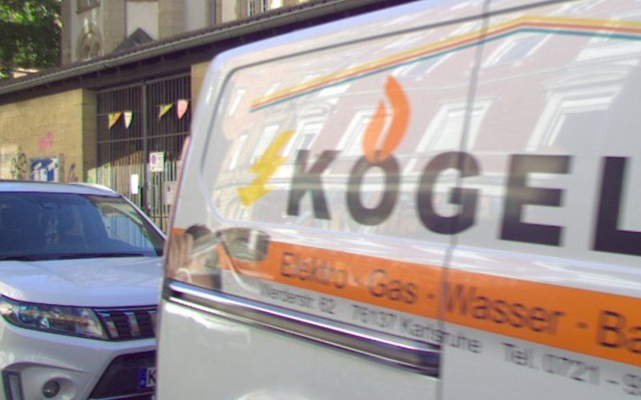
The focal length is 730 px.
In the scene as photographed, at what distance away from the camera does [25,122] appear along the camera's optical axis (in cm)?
1528

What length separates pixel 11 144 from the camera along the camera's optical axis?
1582 cm

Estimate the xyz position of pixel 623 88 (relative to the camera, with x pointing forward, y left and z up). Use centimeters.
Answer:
(108, -47, 17)

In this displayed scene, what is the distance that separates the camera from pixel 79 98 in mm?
13513

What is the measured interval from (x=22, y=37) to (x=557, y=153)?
100 feet

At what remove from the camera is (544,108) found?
1380 mm

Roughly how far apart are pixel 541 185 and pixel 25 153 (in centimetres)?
1524

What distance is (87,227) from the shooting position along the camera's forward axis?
6.33m

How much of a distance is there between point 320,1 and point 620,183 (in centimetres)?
82

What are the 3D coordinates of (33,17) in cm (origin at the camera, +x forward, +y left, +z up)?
(3111, 1154, 729)

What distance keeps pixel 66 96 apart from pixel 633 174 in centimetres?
1372

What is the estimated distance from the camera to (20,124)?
15.4m

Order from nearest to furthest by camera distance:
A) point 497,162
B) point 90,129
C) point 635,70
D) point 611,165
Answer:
point 611,165 → point 635,70 → point 497,162 → point 90,129

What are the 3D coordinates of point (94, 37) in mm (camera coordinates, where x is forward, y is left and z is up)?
(23225, 6841, 4872)

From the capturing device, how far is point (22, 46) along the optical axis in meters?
29.2

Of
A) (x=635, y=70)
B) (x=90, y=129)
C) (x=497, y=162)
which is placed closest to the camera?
(x=635, y=70)

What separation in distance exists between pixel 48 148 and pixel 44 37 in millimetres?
17556

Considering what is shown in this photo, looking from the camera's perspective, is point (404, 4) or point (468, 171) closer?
point (468, 171)

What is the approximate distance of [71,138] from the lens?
541 inches

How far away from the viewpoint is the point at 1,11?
106 feet

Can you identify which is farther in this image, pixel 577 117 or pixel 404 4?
pixel 404 4

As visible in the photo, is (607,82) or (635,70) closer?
(607,82)

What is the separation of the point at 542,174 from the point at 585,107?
266 millimetres
